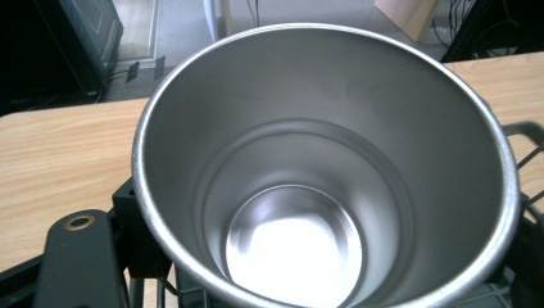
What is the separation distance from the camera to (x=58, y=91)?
1118 mm

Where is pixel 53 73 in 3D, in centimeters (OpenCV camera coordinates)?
(-83.8, -30.8, 105.7)

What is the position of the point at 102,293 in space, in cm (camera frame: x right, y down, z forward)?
(-3.0, 2.4, 4.8)

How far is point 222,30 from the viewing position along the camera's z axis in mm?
1590

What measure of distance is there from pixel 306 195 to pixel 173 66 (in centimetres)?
158.0

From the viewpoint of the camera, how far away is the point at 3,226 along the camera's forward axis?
8.99 inches

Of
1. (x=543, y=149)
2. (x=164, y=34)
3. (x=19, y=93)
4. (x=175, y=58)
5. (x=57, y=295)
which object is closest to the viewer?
(x=57, y=295)

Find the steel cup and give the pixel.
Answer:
(325, 173)

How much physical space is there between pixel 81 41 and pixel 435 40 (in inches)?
72.05

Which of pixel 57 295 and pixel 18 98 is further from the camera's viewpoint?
pixel 18 98

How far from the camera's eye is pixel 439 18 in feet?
5.784

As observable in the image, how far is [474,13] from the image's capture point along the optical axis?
1170 millimetres

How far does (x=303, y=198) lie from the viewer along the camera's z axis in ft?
0.366

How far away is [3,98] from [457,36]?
1.934 metres

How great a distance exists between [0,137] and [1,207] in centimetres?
9.4

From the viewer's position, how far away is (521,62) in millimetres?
399

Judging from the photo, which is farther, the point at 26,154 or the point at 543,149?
the point at 26,154

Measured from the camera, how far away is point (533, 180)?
10.59 inches
